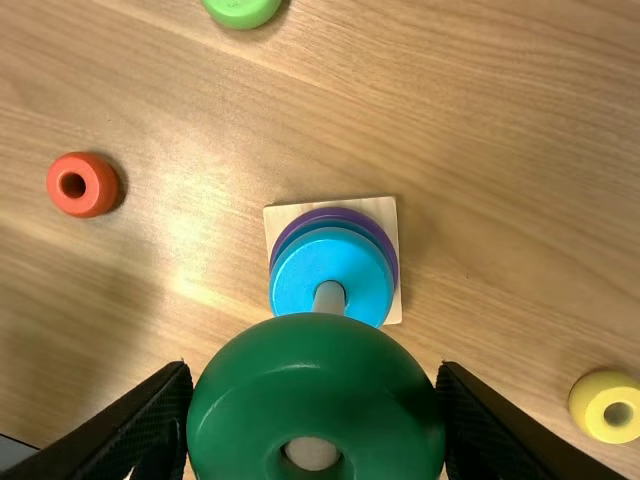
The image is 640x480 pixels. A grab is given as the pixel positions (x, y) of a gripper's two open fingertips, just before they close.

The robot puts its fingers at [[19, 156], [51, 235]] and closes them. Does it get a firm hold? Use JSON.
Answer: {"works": false, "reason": "misses"}

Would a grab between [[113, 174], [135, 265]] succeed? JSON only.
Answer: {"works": false, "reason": "finger_hits_object"}

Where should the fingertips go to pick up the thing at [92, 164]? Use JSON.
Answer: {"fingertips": [[81, 137], [98, 231]]}

